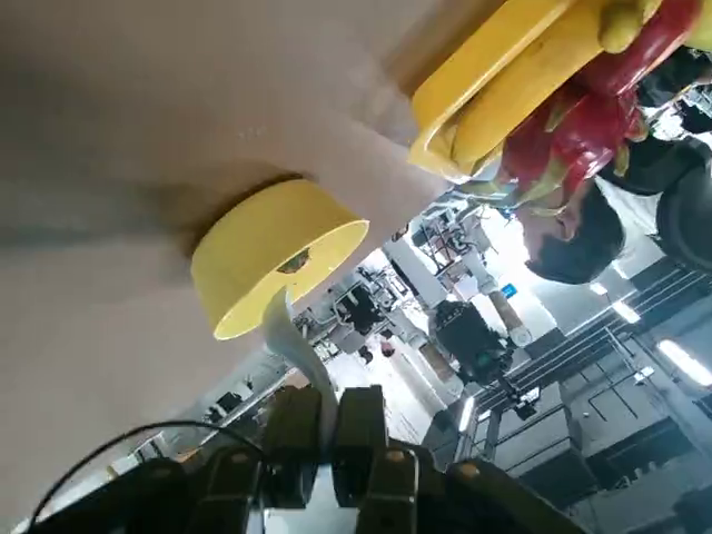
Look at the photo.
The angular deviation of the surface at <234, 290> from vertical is 11 degrees.
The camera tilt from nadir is 81 degrees.
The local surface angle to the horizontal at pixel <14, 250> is 0 degrees.
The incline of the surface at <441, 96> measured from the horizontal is 56 degrees.
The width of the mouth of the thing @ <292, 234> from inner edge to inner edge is 110mm.
